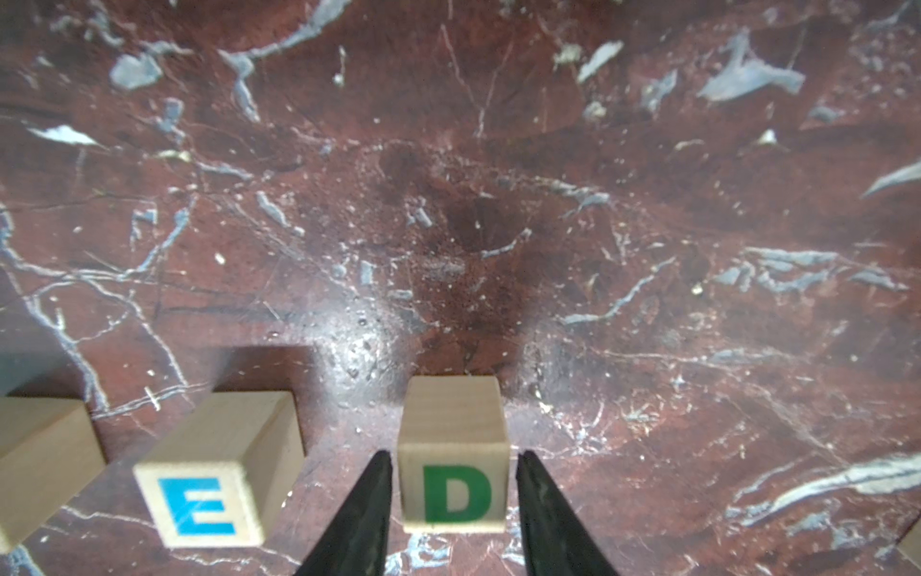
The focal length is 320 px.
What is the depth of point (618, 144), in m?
0.088
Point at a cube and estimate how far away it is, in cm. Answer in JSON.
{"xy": [452, 445], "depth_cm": 8.4}
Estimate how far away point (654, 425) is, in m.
0.117
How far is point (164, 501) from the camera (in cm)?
8.8
